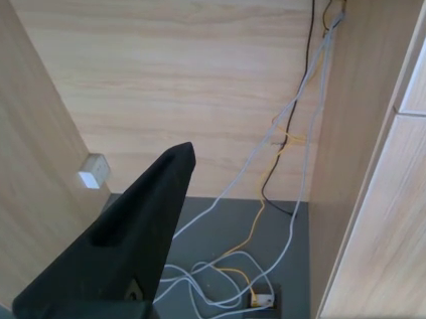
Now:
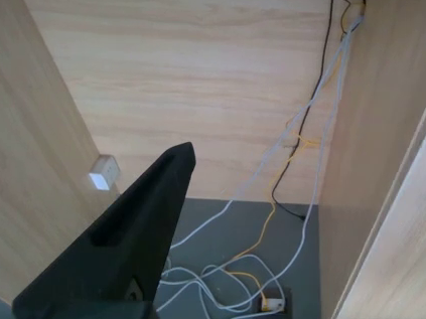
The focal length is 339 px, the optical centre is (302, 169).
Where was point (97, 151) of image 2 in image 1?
[86, 150]
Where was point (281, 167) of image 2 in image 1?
[270, 164]
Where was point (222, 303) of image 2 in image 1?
[211, 299]
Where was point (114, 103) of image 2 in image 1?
[102, 101]
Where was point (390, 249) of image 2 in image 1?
[368, 240]
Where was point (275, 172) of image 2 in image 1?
[264, 169]
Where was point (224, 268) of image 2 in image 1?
[213, 264]
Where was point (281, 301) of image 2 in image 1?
[270, 297]
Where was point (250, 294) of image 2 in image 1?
[239, 290]
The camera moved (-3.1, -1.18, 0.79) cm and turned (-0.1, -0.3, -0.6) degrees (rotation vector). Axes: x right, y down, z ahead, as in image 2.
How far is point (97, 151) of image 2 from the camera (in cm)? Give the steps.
Same point in image 1: (86, 150)
Lens distortion: small
Corrected for the turn = (86, 150) rotated by (0.1, 0.3, 0.6) degrees = (89, 147)
Shift in x = 89 - 97 = -8 px, too small to triangulate
Depth: about 107.4 cm
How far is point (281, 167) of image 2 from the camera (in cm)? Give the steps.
Same point in image 1: (270, 164)
Lens distortion: small
Corrected for the turn = (270, 164) rotated by (0.1, 0.3, 0.6) degrees = (272, 163)
Shift in x = 272 - 281 = -9 px, too small to triangulate
Depth: about 113.8 cm
